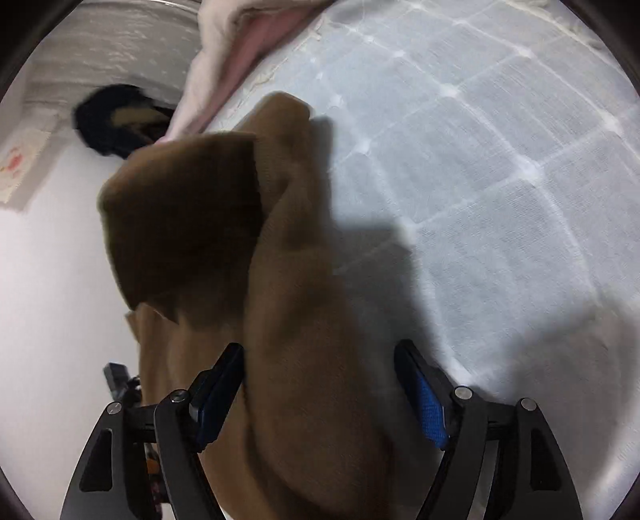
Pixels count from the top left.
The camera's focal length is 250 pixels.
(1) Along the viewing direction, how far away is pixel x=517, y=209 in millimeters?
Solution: 77
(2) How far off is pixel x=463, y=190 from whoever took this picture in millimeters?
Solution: 96
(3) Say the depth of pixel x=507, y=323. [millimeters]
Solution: 78
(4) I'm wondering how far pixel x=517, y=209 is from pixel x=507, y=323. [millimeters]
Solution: 48
